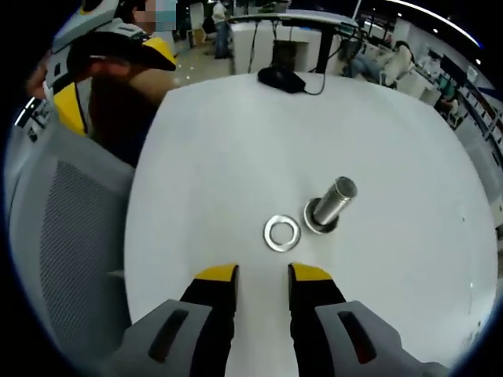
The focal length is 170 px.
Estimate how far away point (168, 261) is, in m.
0.141
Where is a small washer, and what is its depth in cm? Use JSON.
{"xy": [280, 219], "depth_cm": 16.1}
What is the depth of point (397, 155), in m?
0.204
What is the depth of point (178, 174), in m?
0.192
